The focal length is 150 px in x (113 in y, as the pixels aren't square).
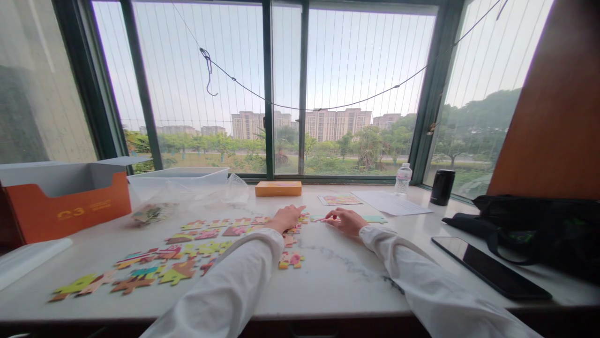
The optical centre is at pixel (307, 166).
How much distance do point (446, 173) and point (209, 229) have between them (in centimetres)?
95.3

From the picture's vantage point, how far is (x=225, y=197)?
2.087 ft

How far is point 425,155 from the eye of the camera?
3.194 ft

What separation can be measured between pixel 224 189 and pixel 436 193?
0.965m

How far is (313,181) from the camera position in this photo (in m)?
0.978

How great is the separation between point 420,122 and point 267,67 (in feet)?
3.205

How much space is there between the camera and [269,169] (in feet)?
3.016

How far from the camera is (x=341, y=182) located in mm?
988

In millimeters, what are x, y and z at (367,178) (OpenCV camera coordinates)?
(399, 110, 988)

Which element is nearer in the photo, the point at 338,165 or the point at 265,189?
the point at 265,189

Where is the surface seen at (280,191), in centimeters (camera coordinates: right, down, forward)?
(-13.1, 16.1, 72.3)

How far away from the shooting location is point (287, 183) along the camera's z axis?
802mm

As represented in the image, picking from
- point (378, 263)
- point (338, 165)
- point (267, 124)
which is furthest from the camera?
point (338, 165)

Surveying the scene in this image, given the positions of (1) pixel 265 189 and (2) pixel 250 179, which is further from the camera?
(2) pixel 250 179

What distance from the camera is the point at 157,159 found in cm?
94.3

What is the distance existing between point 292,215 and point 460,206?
0.901 m

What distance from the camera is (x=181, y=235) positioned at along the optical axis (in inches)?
16.22

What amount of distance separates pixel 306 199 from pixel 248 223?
29.6cm

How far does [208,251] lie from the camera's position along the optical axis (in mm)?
349

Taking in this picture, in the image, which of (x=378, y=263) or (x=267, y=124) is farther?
(x=267, y=124)

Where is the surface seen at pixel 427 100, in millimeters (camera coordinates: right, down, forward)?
(723, -530, 895)

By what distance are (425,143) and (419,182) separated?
34.9cm

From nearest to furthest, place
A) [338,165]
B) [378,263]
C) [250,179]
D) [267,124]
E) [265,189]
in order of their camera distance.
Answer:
1. [378,263]
2. [265,189]
3. [267,124]
4. [250,179]
5. [338,165]
